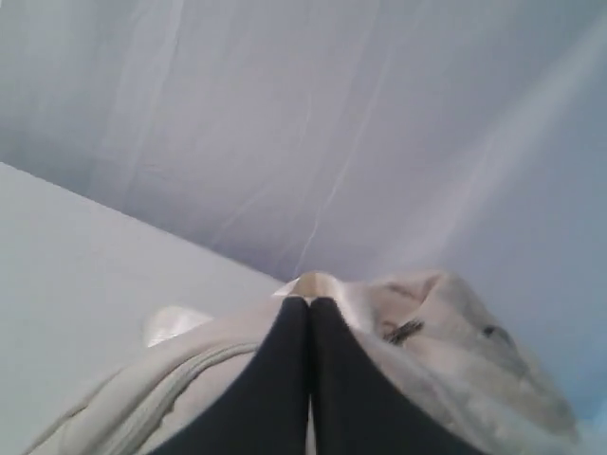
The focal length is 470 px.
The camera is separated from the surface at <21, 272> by 48.2 centimetres.
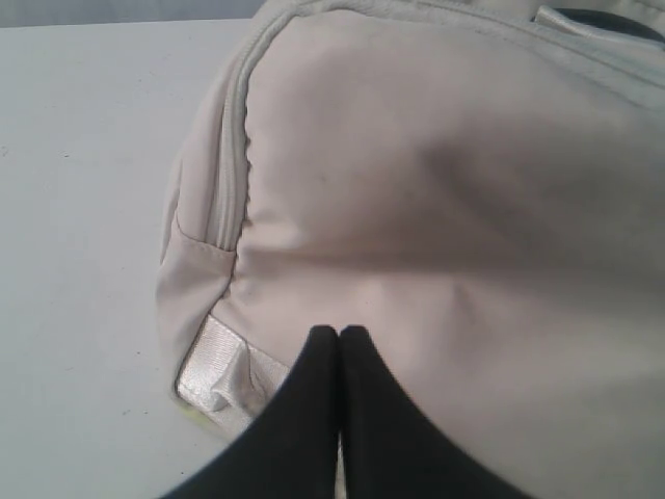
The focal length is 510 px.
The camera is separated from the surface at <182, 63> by 55.6 centimetres.
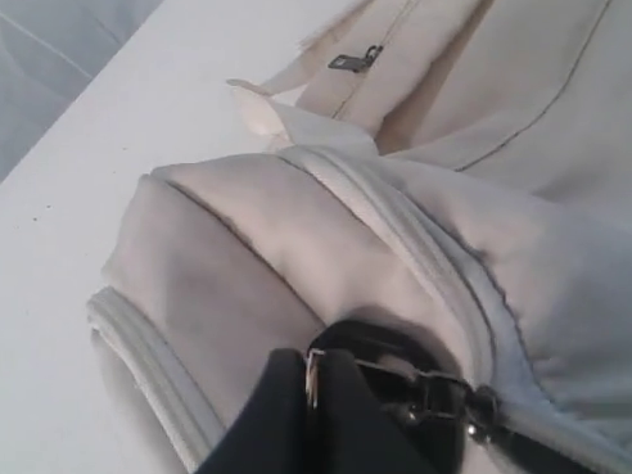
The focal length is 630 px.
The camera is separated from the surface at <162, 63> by 55.6 centimetres.
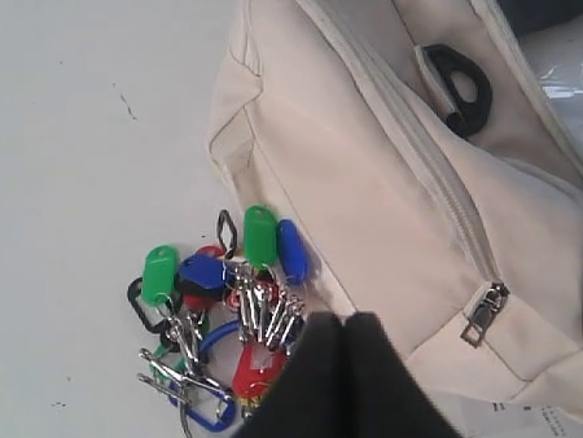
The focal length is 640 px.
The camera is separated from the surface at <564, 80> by 41.5 centimetres.
